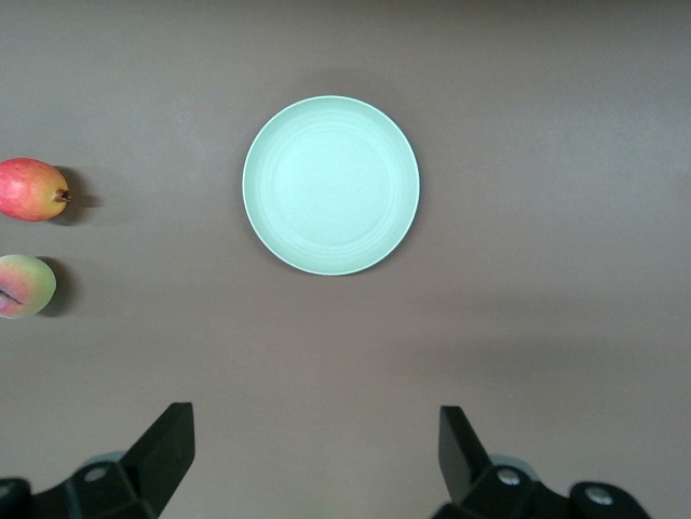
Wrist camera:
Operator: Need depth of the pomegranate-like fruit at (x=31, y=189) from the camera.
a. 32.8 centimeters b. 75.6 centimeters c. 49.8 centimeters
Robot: c
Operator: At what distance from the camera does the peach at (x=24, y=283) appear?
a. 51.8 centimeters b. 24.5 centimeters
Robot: a
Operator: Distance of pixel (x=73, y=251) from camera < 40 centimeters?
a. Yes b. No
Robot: b
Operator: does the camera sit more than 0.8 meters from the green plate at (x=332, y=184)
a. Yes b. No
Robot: b
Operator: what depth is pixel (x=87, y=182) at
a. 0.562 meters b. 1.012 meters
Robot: a
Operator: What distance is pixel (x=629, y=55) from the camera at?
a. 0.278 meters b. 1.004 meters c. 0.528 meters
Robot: c
